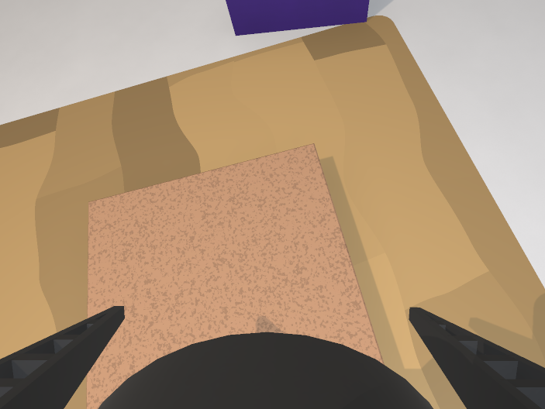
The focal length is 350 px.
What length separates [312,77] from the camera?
0.927 feet

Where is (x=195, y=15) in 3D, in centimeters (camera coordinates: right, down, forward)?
(-7.3, -18.1, 33.2)

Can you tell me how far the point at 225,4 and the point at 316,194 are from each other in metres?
0.235

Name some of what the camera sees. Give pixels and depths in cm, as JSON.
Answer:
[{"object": "box", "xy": [222, 264], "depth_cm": 20.0}]

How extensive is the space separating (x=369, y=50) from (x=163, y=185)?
19.8 centimetres

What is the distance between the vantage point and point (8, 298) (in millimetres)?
243

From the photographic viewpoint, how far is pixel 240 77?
293mm

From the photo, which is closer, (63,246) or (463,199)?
(463,199)

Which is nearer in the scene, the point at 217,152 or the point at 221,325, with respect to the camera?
the point at 221,325

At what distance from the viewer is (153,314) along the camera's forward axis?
0.194 m

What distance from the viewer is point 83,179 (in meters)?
0.274

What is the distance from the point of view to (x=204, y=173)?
226 millimetres

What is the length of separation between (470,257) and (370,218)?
0.207 ft

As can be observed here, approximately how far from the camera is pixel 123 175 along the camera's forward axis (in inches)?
10.65

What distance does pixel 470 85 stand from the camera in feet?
0.851

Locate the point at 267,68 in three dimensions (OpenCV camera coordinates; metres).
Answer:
(-0.004, -0.115, 0.293)

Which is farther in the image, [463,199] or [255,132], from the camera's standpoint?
[255,132]

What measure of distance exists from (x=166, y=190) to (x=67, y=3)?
29.0 centimetres
